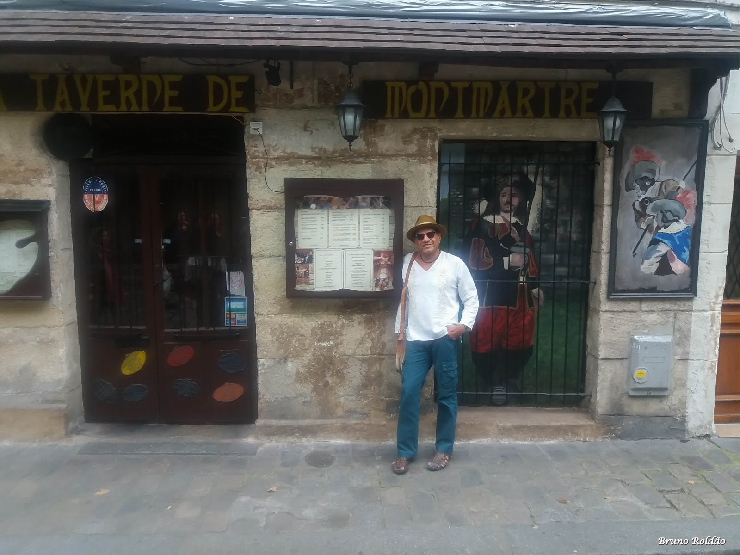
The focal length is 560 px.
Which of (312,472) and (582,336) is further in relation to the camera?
(582,336)

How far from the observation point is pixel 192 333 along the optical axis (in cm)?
489

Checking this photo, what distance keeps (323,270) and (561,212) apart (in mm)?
2144

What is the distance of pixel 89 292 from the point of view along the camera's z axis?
4832 millimetres

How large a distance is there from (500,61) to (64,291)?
12.7 ft

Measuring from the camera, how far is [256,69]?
14.5 feet

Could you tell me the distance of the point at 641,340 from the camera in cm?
465

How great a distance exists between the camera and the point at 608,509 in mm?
3684

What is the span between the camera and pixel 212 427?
16.2 feet

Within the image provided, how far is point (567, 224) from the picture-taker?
4887 mm

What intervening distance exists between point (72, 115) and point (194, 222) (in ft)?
4.06

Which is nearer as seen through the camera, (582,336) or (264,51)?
(264,51)

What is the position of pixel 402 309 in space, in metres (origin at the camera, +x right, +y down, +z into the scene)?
(0.25, 0.24, 4.23)

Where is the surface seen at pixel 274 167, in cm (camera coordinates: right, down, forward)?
(-77, -88, 449)

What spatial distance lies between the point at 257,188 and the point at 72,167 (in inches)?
62.5

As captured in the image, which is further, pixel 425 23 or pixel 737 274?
pixel 737 274

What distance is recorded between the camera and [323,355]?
4.67 m

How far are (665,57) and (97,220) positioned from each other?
4644 millimetres

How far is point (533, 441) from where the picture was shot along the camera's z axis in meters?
4.71

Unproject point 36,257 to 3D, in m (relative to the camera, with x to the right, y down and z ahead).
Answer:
(-2.67, -0.16, 4.47)

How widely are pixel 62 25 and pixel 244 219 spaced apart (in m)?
1.89
